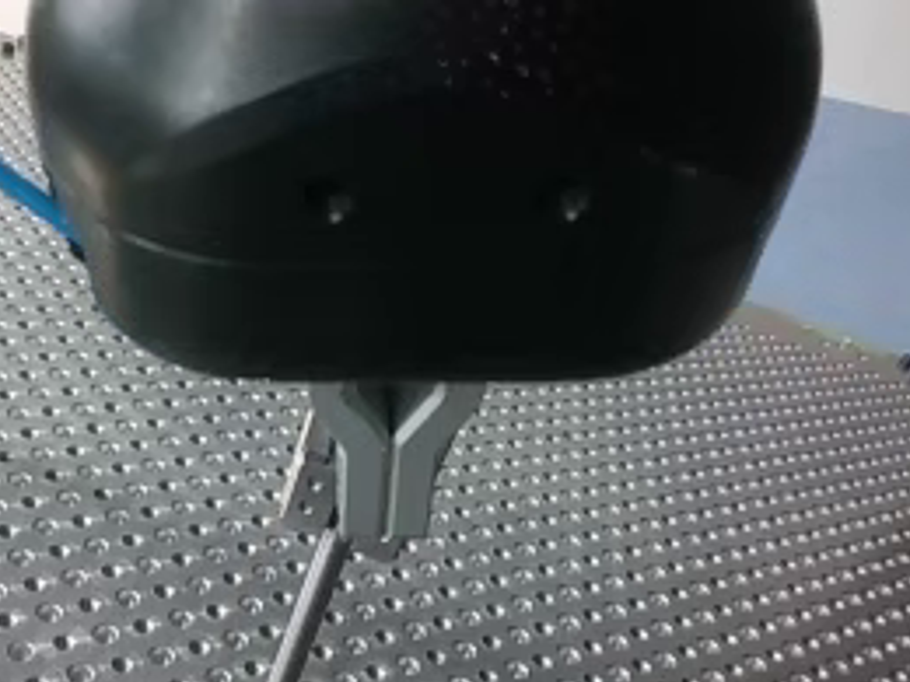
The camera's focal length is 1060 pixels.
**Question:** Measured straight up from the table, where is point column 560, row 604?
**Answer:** 0 millimetres.

